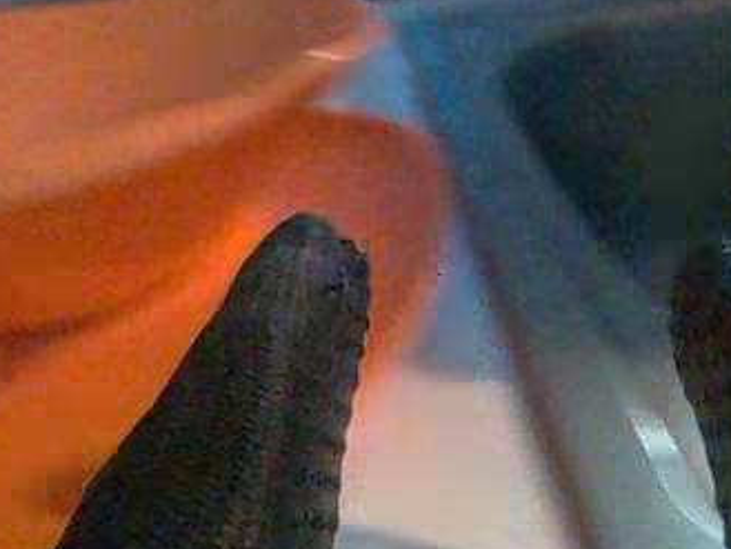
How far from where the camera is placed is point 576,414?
0.184 metres

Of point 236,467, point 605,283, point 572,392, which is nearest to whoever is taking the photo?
point 236,467

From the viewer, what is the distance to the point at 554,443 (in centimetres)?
17.8

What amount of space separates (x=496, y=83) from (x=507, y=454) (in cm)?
23.6

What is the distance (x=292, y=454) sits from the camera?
71mm

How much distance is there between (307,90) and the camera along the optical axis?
0.602 ft

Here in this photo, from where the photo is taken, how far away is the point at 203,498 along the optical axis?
0.065 m

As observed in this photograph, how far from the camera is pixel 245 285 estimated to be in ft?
0.289

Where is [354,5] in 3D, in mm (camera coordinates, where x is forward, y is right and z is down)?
(246, -3, -75)

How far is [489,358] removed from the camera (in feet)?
0.678

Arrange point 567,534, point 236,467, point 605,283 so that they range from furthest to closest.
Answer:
1. point 605,283
2. point 567,534
3. point 236,467

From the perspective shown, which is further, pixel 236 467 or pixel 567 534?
pixel 567 534

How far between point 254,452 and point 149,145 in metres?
0.105

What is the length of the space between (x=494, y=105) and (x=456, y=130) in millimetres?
29

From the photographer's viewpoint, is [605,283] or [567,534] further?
[605,283]

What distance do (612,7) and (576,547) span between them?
358mm

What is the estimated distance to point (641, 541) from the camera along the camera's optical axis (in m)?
0.153

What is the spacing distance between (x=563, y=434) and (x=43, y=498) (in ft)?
0.332

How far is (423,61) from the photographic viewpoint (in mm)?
411

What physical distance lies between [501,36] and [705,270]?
0.359 m

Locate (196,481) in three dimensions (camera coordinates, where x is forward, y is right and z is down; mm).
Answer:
(66, -12, 15)

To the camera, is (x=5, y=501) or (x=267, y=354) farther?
(x=5, y=501)

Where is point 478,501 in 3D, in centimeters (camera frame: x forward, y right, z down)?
(17.1, 2.2, 4.3)
